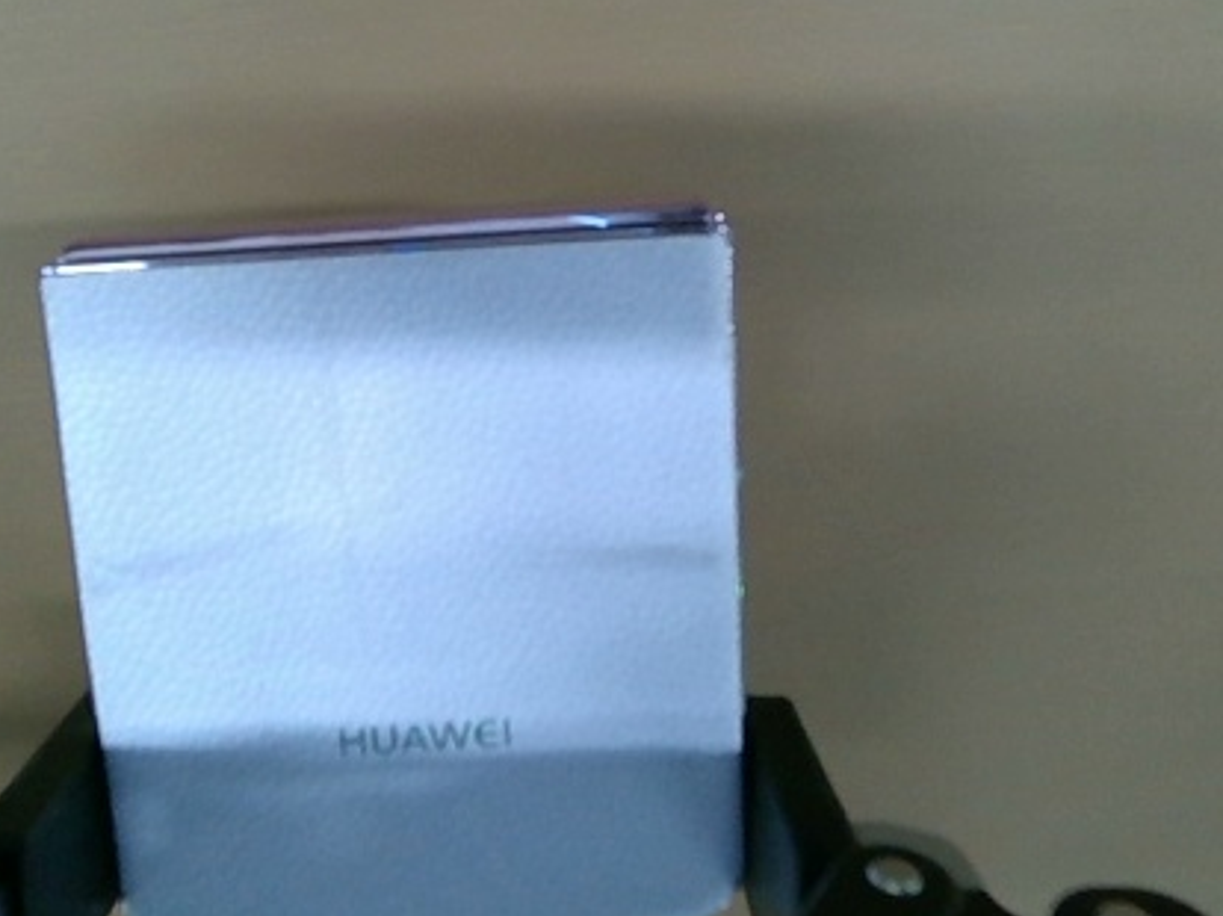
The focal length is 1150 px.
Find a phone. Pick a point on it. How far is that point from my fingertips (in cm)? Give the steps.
Where the fingertips would meet: pixel (452, 734), depth ≈ 16.4 cm
Phone: pixel (406, 474), depth ≈ 12.2 cm
Ahead = object depth - fingertip depth = 12.2 - 16.4 = -4.2 cm
Right of the fingertips ≈ -0.2 cm
Down from the fingertips ≈ -4.3 cm
Straight-line distance = sqrt(ahead^2 + right^2 + down^2) = sqrt((-4.2)^2 + (-0.2)^2 + (-4.3)^2) = 6.0 cm
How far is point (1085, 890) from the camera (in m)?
0.105
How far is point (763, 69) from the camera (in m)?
0.181
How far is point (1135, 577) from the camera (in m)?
0.212
